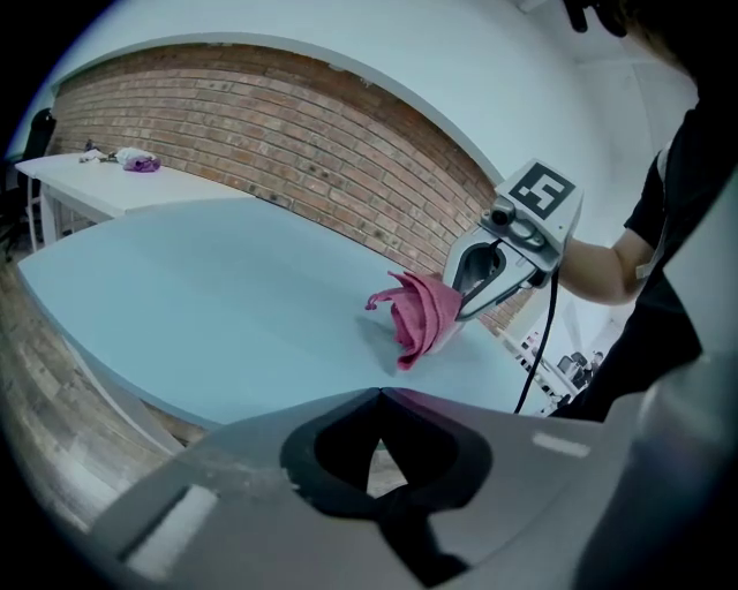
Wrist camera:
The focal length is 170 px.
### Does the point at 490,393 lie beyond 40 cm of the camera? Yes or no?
no

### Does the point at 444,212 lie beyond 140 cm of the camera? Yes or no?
no

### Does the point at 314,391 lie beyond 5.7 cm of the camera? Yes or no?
yes

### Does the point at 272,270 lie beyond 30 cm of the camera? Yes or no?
no

